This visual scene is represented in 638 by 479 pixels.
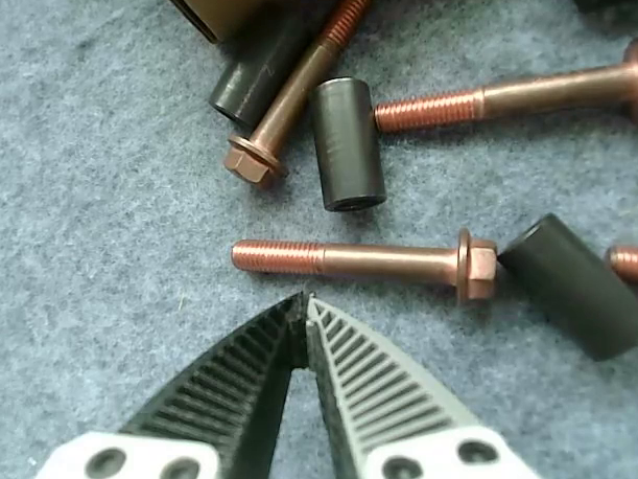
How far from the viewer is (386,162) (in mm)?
142

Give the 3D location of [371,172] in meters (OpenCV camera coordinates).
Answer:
(0.014, -0.018, 0.129)

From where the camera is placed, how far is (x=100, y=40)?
0.552 ft

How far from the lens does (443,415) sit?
84mm

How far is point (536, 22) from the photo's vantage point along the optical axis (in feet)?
0.45

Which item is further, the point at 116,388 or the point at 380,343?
the point at 116,388

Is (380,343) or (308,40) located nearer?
(380,343)

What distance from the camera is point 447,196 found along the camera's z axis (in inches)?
5.41

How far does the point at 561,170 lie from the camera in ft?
0.43

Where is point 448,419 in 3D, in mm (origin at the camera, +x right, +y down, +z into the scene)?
(22, 31, 82)

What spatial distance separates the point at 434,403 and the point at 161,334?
9.8cm

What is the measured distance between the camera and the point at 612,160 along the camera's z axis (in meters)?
0.13

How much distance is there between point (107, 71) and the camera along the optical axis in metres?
0.17

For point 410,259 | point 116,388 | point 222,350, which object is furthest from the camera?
point 116,388

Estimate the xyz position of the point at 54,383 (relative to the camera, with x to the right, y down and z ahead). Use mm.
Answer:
(-90, 49, 161)

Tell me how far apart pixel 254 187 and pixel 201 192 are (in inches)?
0.73

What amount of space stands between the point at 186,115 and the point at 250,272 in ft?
0.19

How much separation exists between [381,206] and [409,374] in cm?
5.9

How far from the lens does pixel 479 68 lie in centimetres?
13.8

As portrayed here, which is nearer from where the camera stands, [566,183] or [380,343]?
[380,343]

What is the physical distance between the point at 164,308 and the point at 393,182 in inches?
3.29

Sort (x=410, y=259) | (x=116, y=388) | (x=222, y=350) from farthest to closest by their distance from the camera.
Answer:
(x=116, y=388) > (x=410, y=259) > (x=222, y=350)

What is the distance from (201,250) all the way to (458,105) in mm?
90
